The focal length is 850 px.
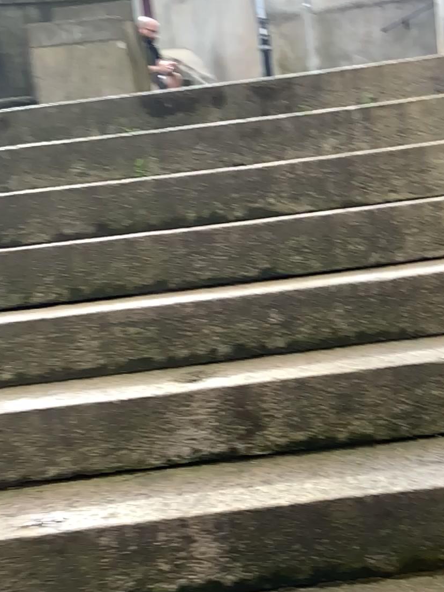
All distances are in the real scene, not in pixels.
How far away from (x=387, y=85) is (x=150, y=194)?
107 cm

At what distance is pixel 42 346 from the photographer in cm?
211

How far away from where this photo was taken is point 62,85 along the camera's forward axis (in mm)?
4744

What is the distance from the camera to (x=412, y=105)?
295cm

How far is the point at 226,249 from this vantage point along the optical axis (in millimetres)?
2394

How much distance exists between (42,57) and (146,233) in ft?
8.76

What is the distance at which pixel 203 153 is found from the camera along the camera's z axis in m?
2.94

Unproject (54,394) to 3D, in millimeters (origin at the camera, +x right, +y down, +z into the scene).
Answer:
(-369, 219, 1898)

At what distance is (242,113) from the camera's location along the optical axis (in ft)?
10.6

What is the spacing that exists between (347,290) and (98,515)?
34.3 inches

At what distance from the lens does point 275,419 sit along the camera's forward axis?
179cm

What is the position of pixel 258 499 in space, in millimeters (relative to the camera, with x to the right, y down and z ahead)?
(66, 365, 1512)

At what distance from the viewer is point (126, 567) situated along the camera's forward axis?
151 centimetres

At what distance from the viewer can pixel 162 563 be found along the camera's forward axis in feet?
4.95

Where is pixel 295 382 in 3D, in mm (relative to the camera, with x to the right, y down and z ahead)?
(156, 185, 1807)

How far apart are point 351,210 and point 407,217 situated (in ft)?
0.53
